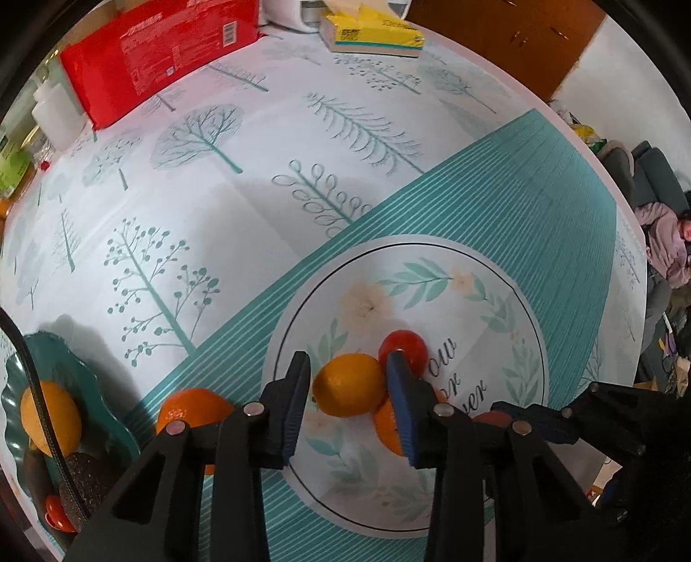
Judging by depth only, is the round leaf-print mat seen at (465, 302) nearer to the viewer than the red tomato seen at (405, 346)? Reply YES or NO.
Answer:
NO
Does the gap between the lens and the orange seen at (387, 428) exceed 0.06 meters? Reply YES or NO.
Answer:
YES
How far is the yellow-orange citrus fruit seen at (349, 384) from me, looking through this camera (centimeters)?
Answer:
About 11.4 centimeters from the camera.
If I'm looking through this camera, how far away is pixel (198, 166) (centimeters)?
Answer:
Looks like 17.1 centimeters.
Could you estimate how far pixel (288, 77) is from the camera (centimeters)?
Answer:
Maybe 21.9 centimeters.
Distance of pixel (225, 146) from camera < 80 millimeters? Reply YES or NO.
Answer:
NO
